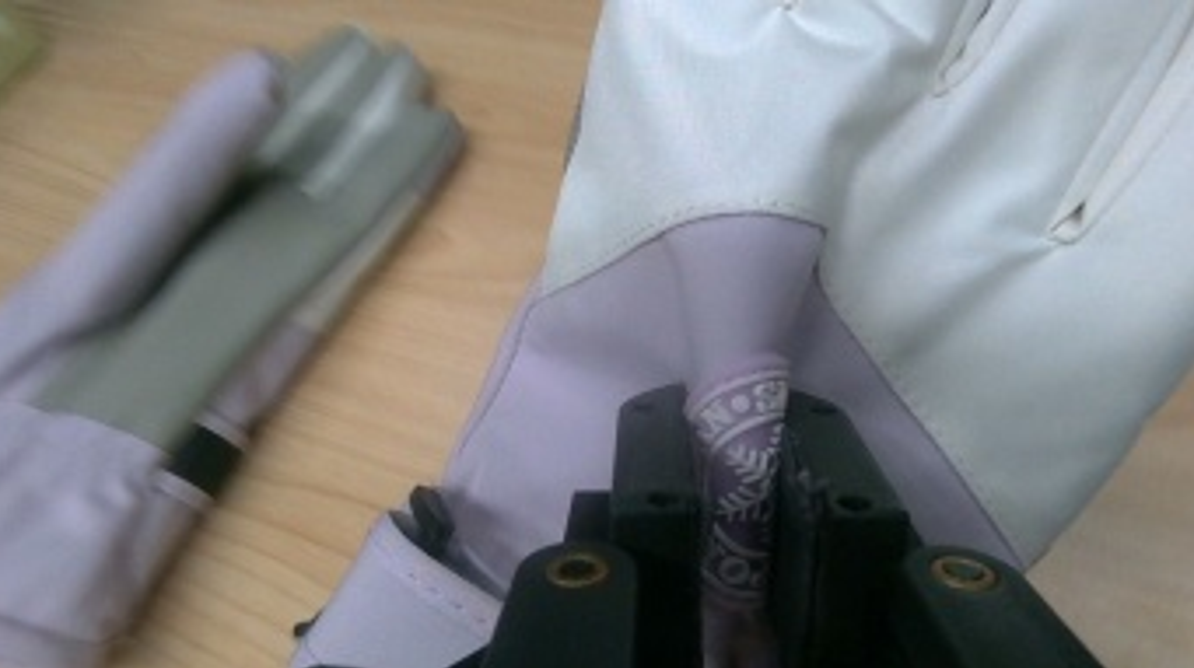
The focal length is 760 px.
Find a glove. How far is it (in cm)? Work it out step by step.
Location: (117, 375)
Endpoints: (45, 263), (261, 412)
Size in pixels = √((261 − 45)² + (412 − 263)²) = 262 px
Physical size ≈ 8.0 cm
Distance = focal length × physical size ÷ size in pixels = 760 × 8.0 ÷ 262 = 23.2 cm
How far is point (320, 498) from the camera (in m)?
0.225
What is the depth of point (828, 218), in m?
0.100
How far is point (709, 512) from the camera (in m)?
0.093
